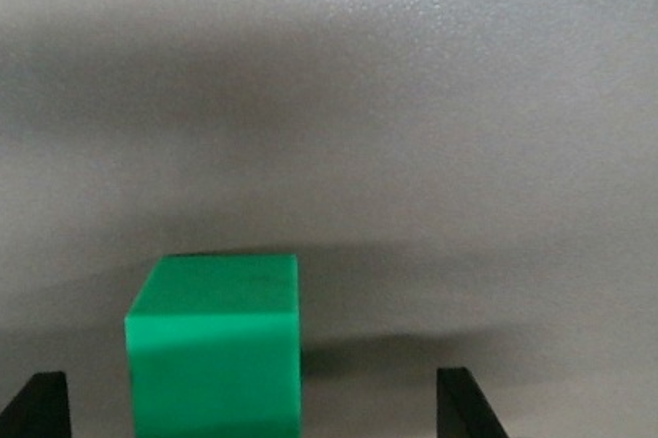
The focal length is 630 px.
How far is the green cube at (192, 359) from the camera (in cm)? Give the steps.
Real span ~ 3.6 cm
Edges: (128, 359), (299, 359)
Apparent span = 299 - 128 = 171 px
Distance from the camera = focal length * real span / apparent span = 630 * 3.6 / 171 = 13.3 cm
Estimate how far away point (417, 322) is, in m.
0.163
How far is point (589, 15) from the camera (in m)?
0.147
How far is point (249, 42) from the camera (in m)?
0.148
